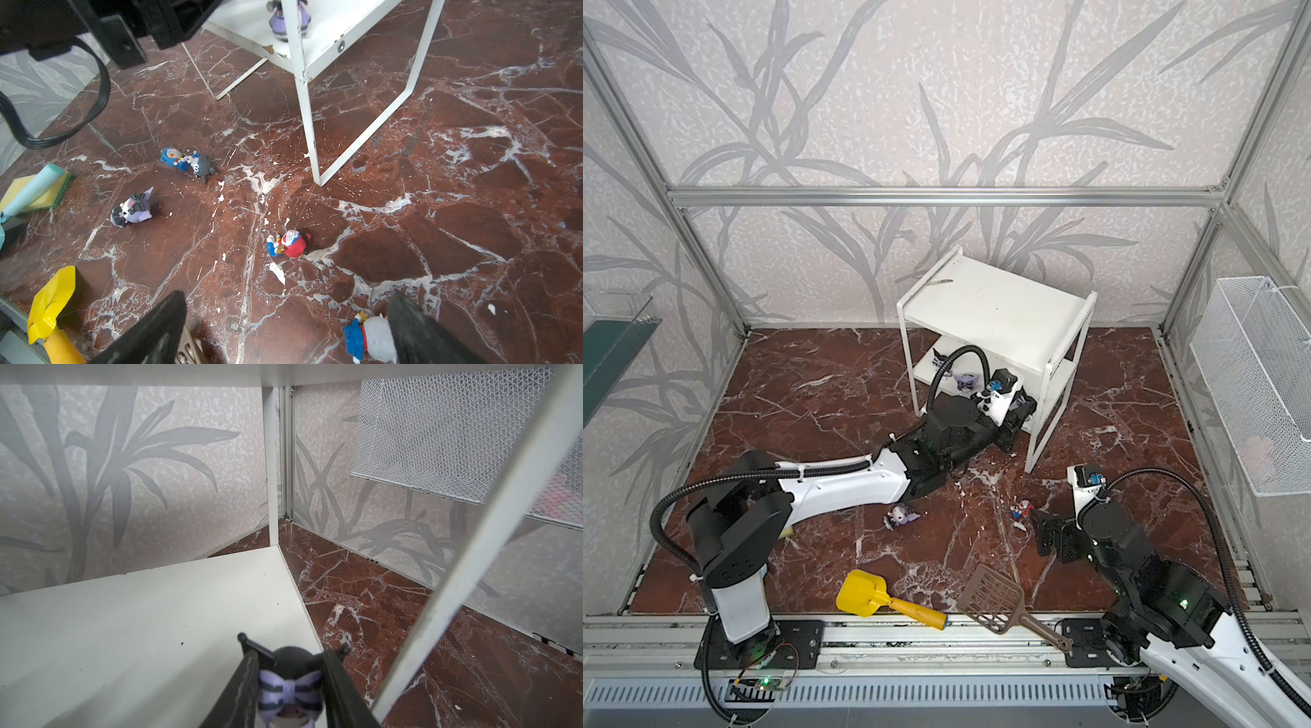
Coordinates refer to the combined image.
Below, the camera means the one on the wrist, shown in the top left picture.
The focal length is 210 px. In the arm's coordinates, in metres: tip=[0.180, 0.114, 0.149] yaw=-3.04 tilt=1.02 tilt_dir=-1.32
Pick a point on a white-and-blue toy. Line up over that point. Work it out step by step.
White-and-blue toy: at (371, 342)
Spot straight below the gripper: (315, 306)
Offset right in the image ≈ 0.048 m
Offset up in the image ≈ -0.026 m
Image right, in the arm's axes = (cos(yaw), sin(yaw)) = (cos(-3.04), sin(-3.04)) = (-0.995, -0.101)
Image up, in the arm's axes = (-sin(yaw), cos(yaw)) = (0.101, -0.995)
Move = offset right × image right + offset up × image up = 0.048 × (-0.995, -0.101) + (-0.026) × (0.101, -0.995) = (-0.050, 0.021) m
Target = tip + move = (0.180, 0.114) + (-0.050, 0.021) = (0.130, 0.135) m
Length of the move = √((-0.050)² + 0.021²) = 0.054 m
Lined up to begin with (within 0.02 m)? 0.054 ≥ 0.02, so no
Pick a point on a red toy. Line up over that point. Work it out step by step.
Red toy: at (290, 243)
Spot straight below the gripper: (315, 306)
Offset right in the image ≈ -0.019 m
Offset up in the image ≈ 0.055 m
Image right, in the arm's axes = (cos(yaw), sin(yaw)) = (cos(-3.04), sin(-3.04)) = (-0.995, -0.101)
Image up, in the arm's axes = (-sin(yaw), cos(yaw)) = (0.101, -0.995)
Move = offset right × image right + offset up × image up = -0.019 × (-0.995, -0.101) + 0.055 × (0.101, -0.995) = (0.024, -0.053) m
Target = tip + move = (0.180, 0.114) + (0.024, -0.053) = (0.204, 0.061) m
Length of the move = √(0.024² + (-0.053)²) = 0.058 m
Lined up to begin with (within 0.02 m)? 0.058 ≥ 0.02, so no
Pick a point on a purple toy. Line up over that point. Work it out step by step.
Purple toy: at (134, 210)
Spot straight below the gripper: (315, 306)
Offset right in the image ≈ -0.243 m
Offset up in the image ≈ 0.114 m
Image right, in the arm's axes = (cos(yaw), sin(yaw)) = (cos(-3.04), sin(-3.04)) = (-0.995, -0.101)
Image up, in the arm's axes = (-sin(yaw), cos(yaw)) = (0.101, -0.995)
Move = offset right × image right + offset up × image up = -0.243 × (-0.995, -0.101) + 0.114 × (0.101, -0.995) = (0.253, -0.089) m
Target = tip + move = (0.180, 0.114) + (0.253, -0.089) = (0.433, 0.025) m
Length of the move = √(0.253² + (-0.089)²) = 0.268 m
Lined up to begin with (within 0.02 m)? 0.268 ≥ 0.02, so no
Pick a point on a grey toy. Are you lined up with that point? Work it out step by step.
Grey toy: at (204, 165)
Spot straight below the gripper: (315, 306)
Offset right in the image ≈ -0.152 m
Offset up in the image ≈ 0.177 m
Image right, in the arm's axes = (cos(yaw), sin(yaw)) = (cos(-3.04), sin(-3.04)) = (-0.995, -0.101)
Image up, in the arm's axes = (-sin(yaw), cos(yaw)) = (0.101, -0.995)
Move = offset right × image right + offset up × image up = -0.152 × (-0.995, -0.101) + 0.177 × (0.101, -0.995) = (0.169, -0.161) m
Target = tip + move = (0.180, 0.114) + (0.169, -0.161) = (0.349, -0.047) m
Length of the move = √(0.169² + (-0.161)²) = 0.233 m
Lined up (within 0.02 m)? 0.233 ≥ 0.02, so no
